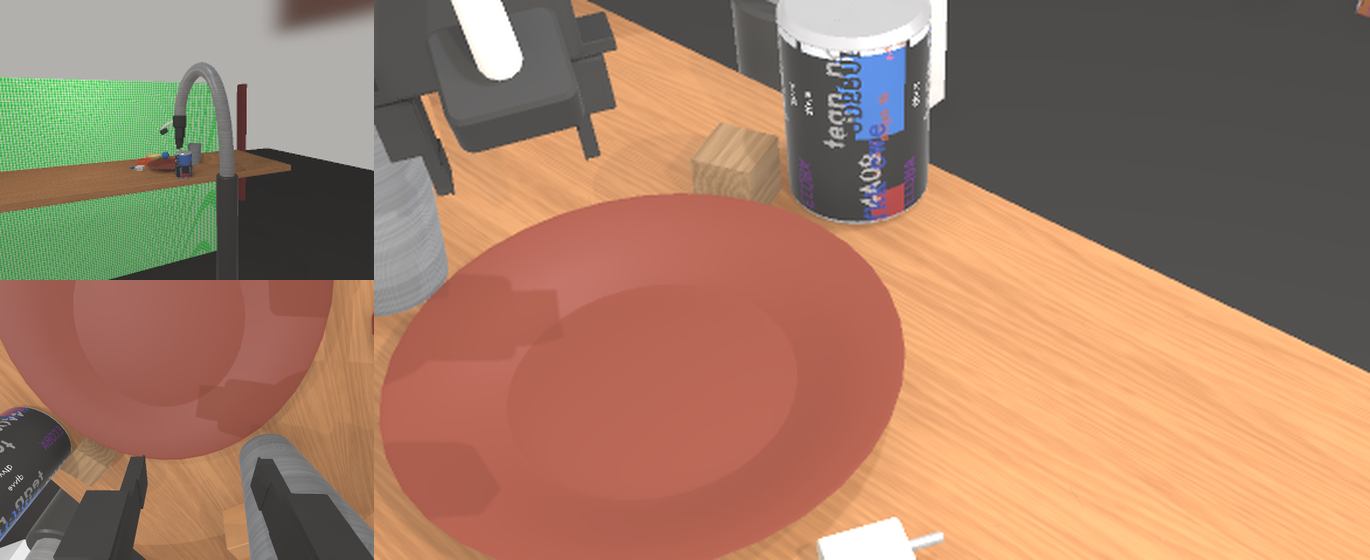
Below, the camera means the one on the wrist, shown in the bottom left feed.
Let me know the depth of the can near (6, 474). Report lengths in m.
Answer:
0.141 metres
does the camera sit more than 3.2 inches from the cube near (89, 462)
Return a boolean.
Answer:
True
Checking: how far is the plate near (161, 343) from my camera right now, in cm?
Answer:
16.0 centimetres
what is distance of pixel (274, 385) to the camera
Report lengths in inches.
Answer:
6.3 inches
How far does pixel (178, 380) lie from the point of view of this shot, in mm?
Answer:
175 millimetres
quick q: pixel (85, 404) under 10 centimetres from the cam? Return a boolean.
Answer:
False
